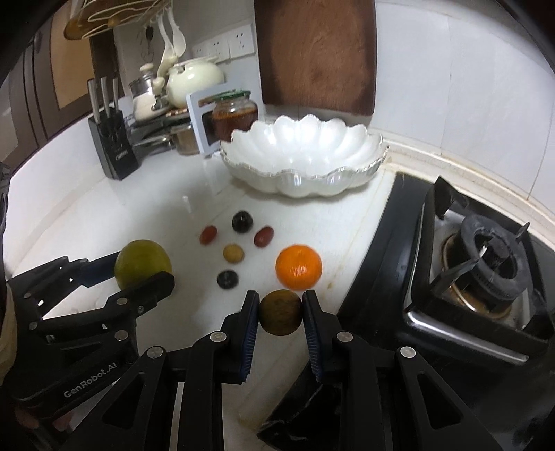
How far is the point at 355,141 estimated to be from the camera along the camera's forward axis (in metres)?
0.378

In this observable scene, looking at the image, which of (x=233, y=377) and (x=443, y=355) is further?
(x=443, y=355)

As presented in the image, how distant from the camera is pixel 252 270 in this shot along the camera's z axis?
0.230m

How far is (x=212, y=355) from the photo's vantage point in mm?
65

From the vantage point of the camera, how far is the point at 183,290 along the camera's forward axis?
21.6cm

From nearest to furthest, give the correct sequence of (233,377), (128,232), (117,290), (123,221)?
(233,377) < (117,290) < (128,232) < (123,221)

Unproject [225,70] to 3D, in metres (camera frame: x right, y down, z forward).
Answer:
(-0.158, -0.479, 0.456)

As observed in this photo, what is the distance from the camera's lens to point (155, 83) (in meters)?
0.323

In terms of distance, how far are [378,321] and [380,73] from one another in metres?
0.423

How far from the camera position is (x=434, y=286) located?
130mm

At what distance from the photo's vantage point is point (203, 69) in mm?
374

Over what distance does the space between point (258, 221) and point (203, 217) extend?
9.0 centimetres

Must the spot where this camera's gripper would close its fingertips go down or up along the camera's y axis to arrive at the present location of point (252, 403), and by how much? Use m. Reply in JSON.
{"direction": "down", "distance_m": 0.095}

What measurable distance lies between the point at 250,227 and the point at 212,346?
0.678 ft

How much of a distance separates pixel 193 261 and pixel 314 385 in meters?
0.192

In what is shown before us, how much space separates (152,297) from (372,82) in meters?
0.439

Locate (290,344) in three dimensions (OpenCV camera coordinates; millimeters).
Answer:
(8, 91, 168)

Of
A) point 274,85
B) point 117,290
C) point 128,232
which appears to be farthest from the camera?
point 274,85

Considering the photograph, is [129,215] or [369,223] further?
[129,215]

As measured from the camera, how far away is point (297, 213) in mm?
291

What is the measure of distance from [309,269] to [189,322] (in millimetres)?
128

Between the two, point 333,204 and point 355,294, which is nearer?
point 355,294

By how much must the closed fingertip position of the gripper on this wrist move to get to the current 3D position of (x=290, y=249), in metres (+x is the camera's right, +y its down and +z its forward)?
(0.009, -0.026, 0.073)

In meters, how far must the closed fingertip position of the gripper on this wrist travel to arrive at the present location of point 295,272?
0.060

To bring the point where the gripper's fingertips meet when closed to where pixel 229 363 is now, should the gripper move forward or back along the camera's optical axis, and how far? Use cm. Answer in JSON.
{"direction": "back", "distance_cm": 6.3}

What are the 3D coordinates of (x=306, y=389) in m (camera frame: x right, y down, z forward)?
(0.019, 0.114, 0.132)

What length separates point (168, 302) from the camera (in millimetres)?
205
